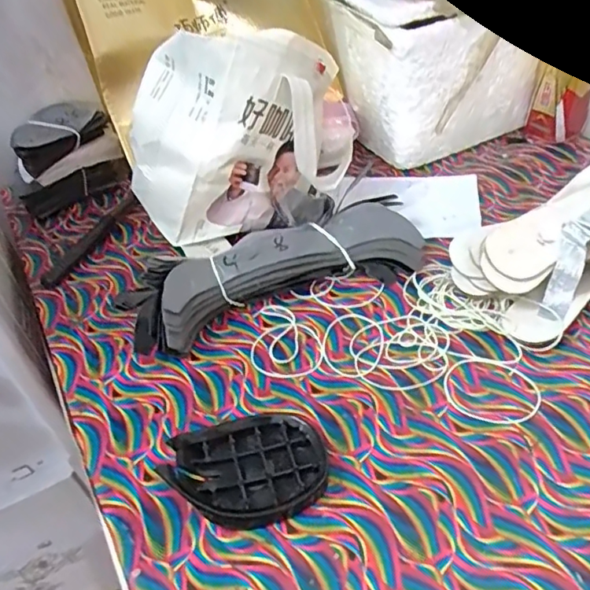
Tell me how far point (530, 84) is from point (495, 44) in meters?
0.11

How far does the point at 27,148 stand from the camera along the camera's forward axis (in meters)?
0.74

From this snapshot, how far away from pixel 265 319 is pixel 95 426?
0.644 feet

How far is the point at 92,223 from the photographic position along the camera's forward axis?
0.74 metres

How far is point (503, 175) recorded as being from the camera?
0.76 metres

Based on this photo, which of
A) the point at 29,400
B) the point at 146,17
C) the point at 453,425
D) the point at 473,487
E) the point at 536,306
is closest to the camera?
the point at 473,487

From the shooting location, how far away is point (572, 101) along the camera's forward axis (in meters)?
0.76

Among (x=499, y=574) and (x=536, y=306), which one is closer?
(x=499, y=574)

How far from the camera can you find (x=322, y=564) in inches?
15.53

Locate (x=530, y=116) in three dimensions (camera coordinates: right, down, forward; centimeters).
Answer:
(35.1, -26.7, 81.5)

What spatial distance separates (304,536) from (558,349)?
0.955 feet

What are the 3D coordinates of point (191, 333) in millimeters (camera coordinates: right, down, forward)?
(-105, 39, 554)

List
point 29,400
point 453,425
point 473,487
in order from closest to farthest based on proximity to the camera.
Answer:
1. point 473,487
2. point 453,425
3. point 29,400

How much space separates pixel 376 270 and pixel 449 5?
1.109 feet

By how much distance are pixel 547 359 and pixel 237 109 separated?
0.41 meters

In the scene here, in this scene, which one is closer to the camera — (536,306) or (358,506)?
(358,506)

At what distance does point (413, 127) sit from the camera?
2.463 feet

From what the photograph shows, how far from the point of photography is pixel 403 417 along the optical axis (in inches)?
18.80

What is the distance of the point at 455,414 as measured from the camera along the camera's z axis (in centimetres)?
47.8

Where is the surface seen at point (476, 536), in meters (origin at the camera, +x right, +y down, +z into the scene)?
(0.132, 0.176, 0.399)

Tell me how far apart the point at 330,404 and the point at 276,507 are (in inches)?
4.37

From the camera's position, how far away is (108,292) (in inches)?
25.76

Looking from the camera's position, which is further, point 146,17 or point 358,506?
point 146,17
